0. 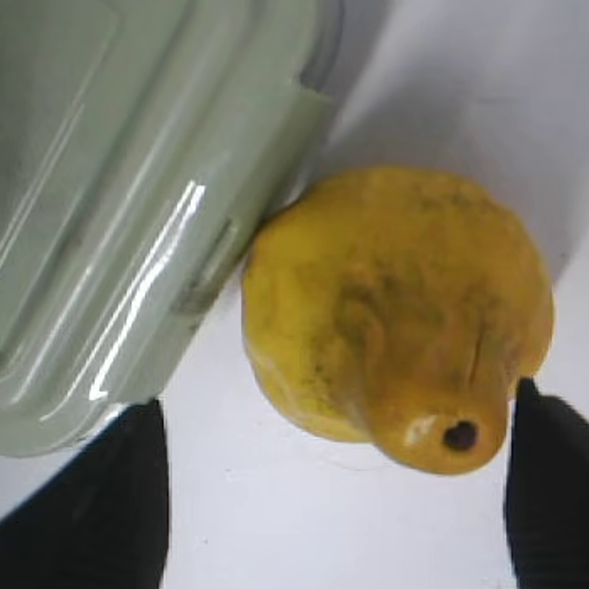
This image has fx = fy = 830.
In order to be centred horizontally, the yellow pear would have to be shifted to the left.
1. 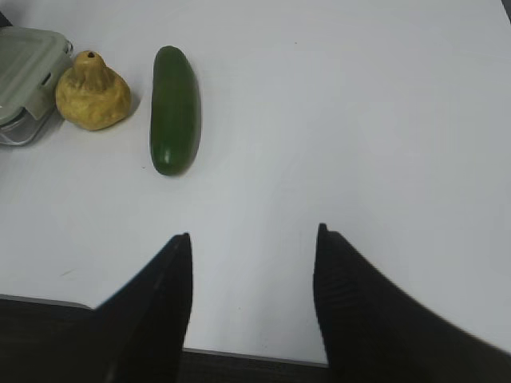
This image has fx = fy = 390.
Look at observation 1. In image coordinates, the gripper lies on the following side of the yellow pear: right.
